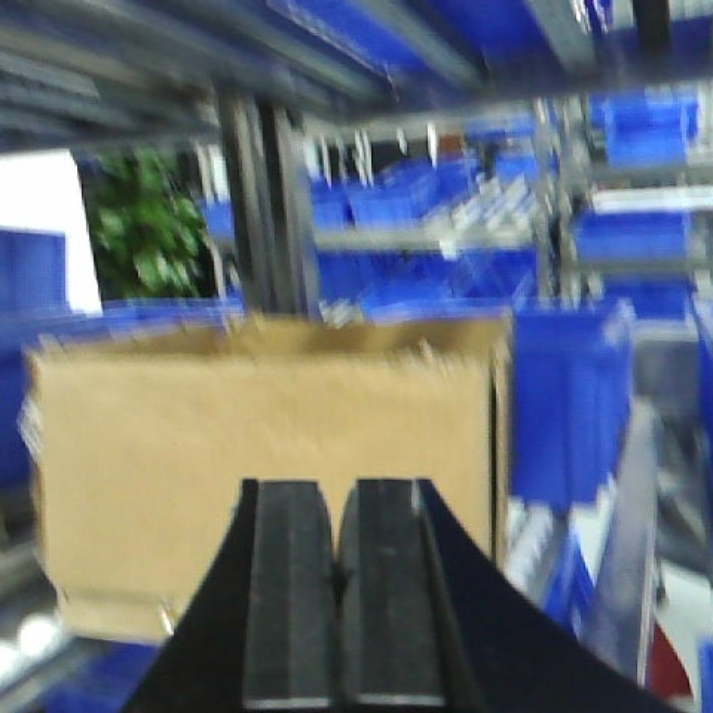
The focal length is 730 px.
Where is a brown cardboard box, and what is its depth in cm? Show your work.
Location: (159, 422)
Endpoints: (39, 502), (509, 439)
Apparent span = √((509 − 39)² + (502 − 439)²) = 474 px
Physical span ≈ 32.3 cm
Distance = focal length × physical span ÷ apparent span = 730 × 32.3 ÷ 474 = 49.7 cm
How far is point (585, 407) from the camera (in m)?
0.715
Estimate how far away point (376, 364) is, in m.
0.439
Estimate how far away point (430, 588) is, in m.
0.092
